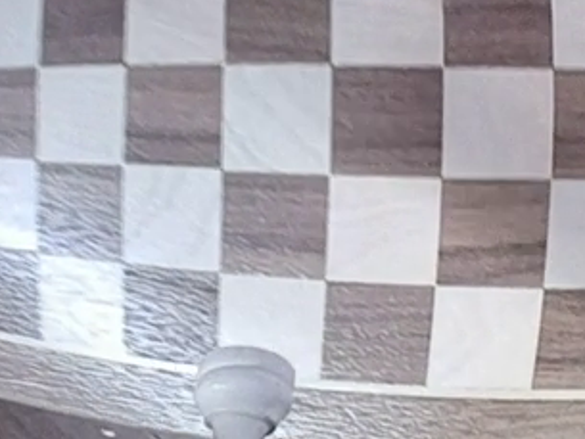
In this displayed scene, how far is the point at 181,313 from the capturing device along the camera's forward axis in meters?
0.192

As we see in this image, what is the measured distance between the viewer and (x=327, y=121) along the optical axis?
0.176m

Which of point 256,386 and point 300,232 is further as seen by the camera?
point 300,232

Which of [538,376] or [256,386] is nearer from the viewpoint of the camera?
[256,386]

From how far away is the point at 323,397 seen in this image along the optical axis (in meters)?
0.188

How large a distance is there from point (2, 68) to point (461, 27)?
14.2 cm

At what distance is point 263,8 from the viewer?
0.175 metres

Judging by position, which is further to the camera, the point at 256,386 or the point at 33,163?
the point at 33,163

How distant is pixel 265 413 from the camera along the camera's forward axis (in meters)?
0.093

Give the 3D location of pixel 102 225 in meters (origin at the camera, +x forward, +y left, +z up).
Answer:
(0.193, 0.057, -0.002)

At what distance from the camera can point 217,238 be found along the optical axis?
0.187 metres

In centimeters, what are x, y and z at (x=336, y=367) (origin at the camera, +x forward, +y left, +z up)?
(18.6, -1.3, -4.3)

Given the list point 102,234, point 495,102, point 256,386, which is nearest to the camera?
point 256,386

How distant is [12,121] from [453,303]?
0.477 feet

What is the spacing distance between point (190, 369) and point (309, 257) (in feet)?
0.167

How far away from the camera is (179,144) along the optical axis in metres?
0.185

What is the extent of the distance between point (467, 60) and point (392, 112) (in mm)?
25

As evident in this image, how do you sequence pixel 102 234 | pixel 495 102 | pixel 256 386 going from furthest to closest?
1. pixel 102 234
2. pixel 495 102
3. pixel 256 386

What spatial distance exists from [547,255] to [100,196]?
13.1 centimetres

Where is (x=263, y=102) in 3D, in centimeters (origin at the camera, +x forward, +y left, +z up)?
(17.8, 0.8, 3.2)

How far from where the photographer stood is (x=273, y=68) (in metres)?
0.177

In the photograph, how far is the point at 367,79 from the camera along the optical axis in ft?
0.566

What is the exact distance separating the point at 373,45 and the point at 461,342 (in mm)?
86
